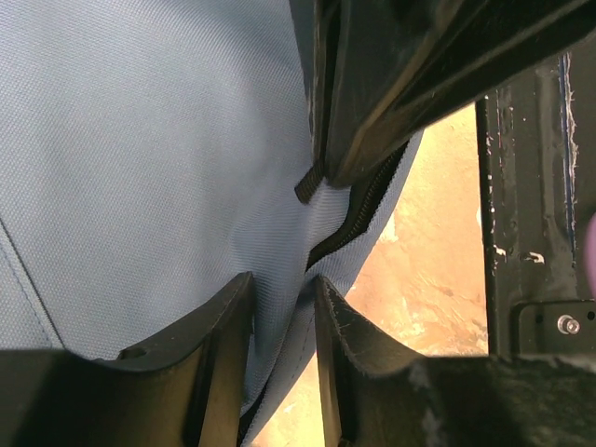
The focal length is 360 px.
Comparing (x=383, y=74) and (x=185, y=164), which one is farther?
(x=185, y=164)

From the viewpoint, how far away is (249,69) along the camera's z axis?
0.540ft

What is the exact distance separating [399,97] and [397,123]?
0.048ft

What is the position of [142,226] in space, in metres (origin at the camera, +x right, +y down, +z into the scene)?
(-0.072, 0.000, 0.161)

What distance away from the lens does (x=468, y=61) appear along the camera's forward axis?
7.1 centimetres

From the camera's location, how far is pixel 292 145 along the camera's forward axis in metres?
0.171

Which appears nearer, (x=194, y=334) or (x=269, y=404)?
(x=194, y=334)

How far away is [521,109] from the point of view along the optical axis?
0.856ft

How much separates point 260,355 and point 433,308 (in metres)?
0.150

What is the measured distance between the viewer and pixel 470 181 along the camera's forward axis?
258 millimetres

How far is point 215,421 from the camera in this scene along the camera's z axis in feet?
0.236

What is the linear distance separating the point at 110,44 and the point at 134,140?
0.137 ft

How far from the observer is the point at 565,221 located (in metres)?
0.261

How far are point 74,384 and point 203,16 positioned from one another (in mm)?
173

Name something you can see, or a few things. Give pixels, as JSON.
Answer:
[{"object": "black zipper", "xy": [359, 219]}]

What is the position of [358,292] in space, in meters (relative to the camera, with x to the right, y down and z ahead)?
(0.037, 0.045, 0.246)

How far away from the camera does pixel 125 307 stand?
15.6 centimetres

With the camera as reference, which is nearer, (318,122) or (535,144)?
(318,122)
